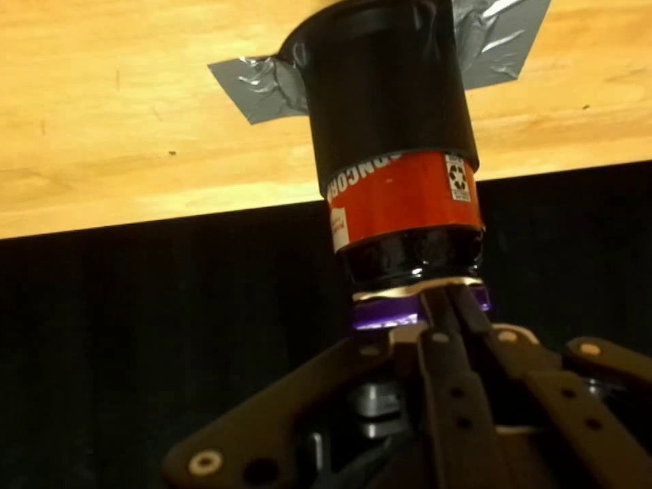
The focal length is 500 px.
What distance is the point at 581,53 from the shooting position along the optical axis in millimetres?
284

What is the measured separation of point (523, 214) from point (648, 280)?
0.712 feet

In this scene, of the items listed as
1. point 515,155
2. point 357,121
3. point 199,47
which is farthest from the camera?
point 515,155

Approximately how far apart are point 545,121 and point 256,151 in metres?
0.22

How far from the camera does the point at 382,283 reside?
19.7 centimetres

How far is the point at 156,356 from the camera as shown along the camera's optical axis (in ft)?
2.31

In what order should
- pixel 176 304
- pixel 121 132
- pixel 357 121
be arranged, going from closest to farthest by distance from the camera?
pixel 357 121, pixel 121 132, pixel 176 304

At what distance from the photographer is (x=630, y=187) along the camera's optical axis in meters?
0.78

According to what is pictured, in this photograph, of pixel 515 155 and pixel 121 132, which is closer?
pixel 121 132

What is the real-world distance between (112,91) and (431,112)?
165 mm

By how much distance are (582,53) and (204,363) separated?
0.59 m

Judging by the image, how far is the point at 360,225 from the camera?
0.20 m

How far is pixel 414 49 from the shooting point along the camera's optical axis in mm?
214

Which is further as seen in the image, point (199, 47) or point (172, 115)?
point (172, 115)

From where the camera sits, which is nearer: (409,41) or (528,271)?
(409,41)

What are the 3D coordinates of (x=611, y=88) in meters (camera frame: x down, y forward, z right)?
(-0.108, 0.334, 0.198)

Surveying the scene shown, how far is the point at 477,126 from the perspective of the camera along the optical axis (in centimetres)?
36.9

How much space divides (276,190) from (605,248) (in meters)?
0.57

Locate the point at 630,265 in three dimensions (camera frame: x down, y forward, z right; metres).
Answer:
(0.032, 0.751, 0.475)

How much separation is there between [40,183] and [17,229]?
4.79 inches

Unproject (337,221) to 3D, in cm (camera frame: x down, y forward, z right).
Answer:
(-1.0, 21.5, 0.5)

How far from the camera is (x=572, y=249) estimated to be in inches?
29.77

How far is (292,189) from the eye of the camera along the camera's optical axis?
44.8cm
